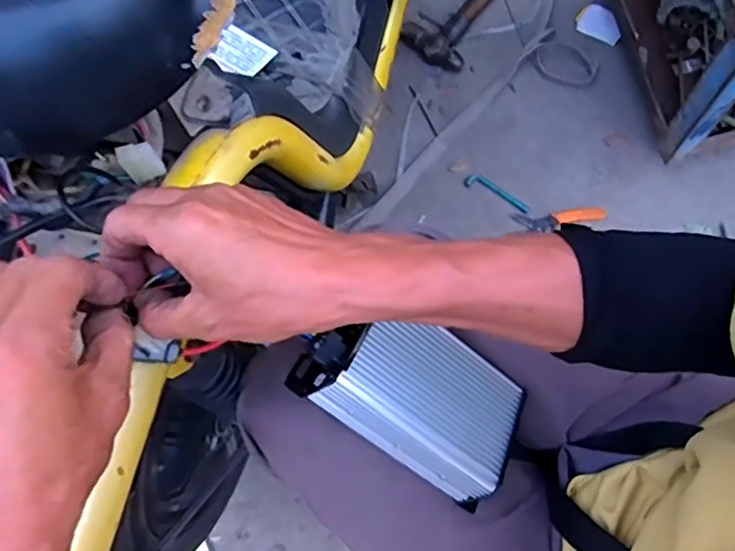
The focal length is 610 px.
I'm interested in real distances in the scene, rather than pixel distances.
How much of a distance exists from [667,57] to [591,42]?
0.144 m

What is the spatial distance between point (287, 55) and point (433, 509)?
0.469 m

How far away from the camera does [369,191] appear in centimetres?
96.8

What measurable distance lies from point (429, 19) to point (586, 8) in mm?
272

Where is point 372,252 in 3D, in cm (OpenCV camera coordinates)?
(0.5, -1.3, 33.7)

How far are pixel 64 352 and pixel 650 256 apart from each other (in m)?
0.310

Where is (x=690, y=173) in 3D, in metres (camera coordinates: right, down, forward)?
(0.523, -0.164, 0.910)

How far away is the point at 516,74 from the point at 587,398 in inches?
26.07

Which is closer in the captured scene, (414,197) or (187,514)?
(187,514)

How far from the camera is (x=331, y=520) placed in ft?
1.672

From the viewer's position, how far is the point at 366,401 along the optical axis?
17.10 inches

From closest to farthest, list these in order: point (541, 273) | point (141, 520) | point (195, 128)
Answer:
point (541, 273), point (195, 128), point (141, 520)

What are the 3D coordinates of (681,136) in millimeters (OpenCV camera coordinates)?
(433, -191, 773)

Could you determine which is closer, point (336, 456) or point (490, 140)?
point (336, 456)

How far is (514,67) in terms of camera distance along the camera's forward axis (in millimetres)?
983

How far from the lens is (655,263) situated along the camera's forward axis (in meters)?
0.354

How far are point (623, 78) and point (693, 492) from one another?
78.9 centimetres

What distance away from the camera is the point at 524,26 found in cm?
98.8

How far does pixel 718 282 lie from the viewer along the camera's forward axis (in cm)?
35.1

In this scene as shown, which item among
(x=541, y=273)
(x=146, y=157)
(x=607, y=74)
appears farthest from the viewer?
(x=607, y=74)

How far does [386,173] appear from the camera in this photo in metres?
1.001

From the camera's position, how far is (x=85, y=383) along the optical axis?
0.306 meters

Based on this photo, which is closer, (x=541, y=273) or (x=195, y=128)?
(x=541, y=273)
